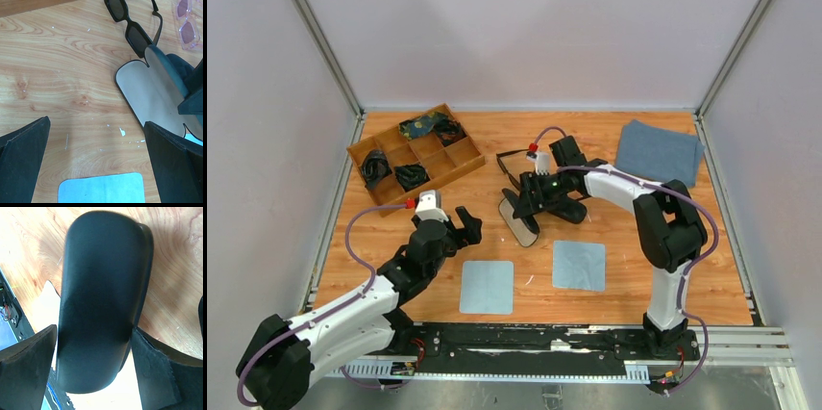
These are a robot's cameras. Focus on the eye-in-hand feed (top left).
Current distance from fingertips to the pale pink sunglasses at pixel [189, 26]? 37.4 centimetres
